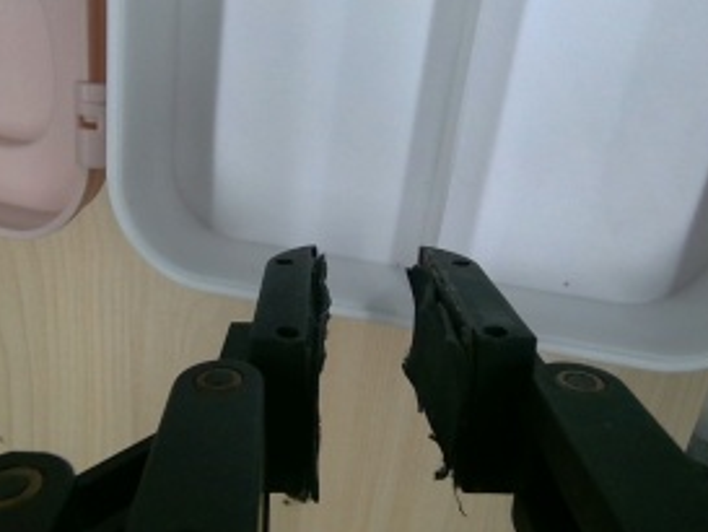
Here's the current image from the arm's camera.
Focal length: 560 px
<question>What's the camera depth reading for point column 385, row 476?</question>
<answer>approx. 30.9cm</answer>
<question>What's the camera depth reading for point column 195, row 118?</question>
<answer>approx. 15.0cm</answer>
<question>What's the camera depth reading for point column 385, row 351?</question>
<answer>approx. 28.5cm</answer>
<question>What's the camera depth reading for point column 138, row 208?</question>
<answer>approx. 13.6cm</answer>
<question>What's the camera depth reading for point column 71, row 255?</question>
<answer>approx. 28.4cm</answer>
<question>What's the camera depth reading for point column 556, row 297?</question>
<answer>approx. 15.5cm</answer>
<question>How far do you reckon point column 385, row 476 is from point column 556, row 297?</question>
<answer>approx. 19.1cm</answer>
